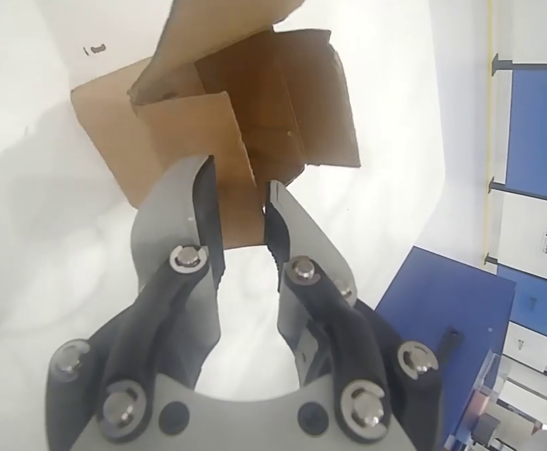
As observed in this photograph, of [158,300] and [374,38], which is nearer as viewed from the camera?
[158,300]

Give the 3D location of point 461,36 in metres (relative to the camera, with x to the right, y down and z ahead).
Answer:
(1.278, -1.269, 2.141)

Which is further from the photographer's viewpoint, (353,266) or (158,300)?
(353,266)

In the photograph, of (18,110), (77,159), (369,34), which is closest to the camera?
(18,110)

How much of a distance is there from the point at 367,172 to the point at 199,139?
1.074ft

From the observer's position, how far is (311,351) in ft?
0.28

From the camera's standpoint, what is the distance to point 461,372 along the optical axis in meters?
0.55

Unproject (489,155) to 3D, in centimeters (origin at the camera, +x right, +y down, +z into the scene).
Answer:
(215.6, -70.2, 332.8)

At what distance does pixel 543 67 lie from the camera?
8.180ft

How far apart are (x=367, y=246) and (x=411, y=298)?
0.21m

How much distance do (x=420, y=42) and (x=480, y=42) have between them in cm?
264.3

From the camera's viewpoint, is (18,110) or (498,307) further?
(498,307)

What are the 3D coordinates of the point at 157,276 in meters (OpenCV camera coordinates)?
(-0.031, 0.014, 0.087)

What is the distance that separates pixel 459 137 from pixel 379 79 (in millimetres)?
2690

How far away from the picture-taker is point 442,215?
9.493 feet

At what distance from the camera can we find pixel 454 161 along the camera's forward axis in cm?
271.0

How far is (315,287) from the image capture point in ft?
0.28

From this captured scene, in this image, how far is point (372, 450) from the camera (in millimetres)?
60

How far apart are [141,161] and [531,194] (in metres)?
4.23

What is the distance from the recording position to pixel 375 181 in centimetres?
43.3

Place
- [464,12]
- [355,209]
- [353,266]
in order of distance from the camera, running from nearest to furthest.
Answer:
[355,209] < [353,266] < [464,12]

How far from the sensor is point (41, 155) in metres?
0.16
